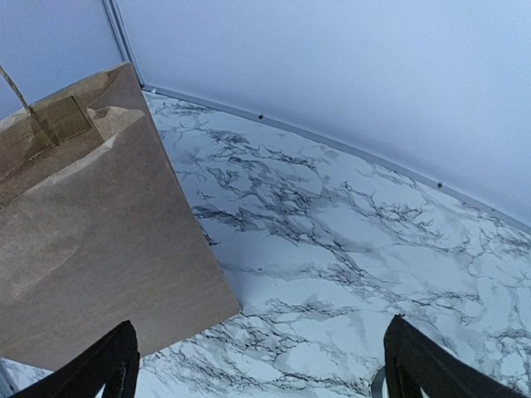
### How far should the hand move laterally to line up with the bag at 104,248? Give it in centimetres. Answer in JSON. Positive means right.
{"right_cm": -10.0}

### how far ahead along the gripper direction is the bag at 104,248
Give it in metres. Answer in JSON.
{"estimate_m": 0.072}

